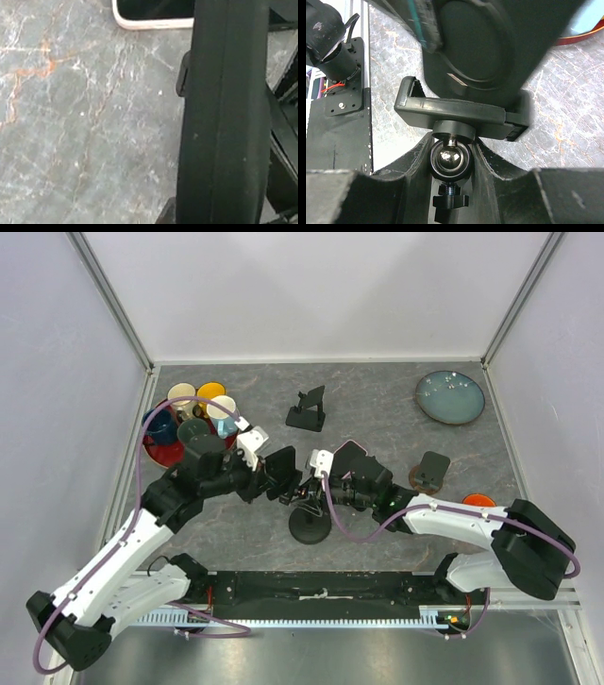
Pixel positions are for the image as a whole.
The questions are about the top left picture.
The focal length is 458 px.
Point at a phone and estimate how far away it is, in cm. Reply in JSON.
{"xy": [226, 39], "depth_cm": 7.7}
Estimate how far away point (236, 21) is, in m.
0.08
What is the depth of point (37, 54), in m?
0.35
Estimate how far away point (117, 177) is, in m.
0.35
